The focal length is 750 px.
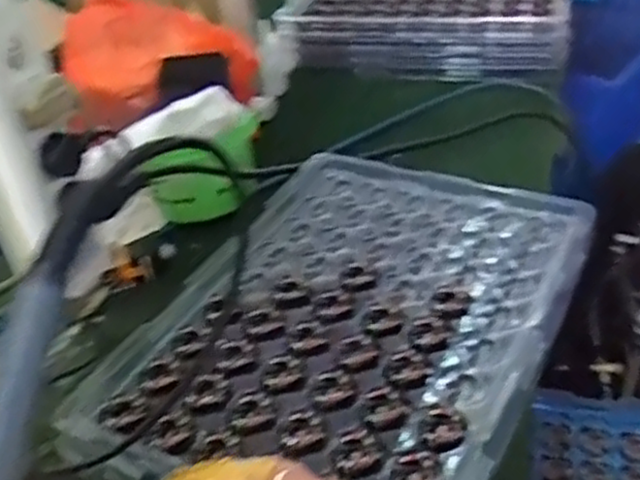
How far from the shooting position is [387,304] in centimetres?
58.8

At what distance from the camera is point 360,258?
2.076ft

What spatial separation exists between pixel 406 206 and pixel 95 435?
35.0 cm

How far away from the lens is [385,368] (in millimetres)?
522

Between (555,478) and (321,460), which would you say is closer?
(321,460)

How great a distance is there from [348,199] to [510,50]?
1.191ft

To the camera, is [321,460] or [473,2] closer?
[321,460]

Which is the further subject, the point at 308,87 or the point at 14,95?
the point at 308,87

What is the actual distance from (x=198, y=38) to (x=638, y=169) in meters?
0.991

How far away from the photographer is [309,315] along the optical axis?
57.7 cm

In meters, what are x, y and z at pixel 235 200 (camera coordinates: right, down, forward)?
(-0.080, -0.038, 0.718)

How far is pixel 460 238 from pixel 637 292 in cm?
41.6

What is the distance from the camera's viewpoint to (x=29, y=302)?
0.199 meters

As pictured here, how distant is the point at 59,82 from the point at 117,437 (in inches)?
9.61

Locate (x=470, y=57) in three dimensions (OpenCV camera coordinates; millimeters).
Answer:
(191, -231, 944)

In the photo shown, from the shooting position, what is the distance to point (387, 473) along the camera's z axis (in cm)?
45.2

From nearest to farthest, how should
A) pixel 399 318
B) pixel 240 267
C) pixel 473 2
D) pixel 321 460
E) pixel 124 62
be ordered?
pixel 321 460, pixel 399 318, pixel 240 267, pixel 124 62, pixel 473 2

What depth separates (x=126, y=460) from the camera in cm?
47.8

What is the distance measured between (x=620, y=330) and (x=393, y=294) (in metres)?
0.529

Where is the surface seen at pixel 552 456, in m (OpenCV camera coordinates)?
(0.229, 0.213, 0.735)

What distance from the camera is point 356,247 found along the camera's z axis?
2.111ft

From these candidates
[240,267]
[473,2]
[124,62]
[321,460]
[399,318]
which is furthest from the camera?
[473,2]

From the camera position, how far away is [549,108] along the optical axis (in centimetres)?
83.0
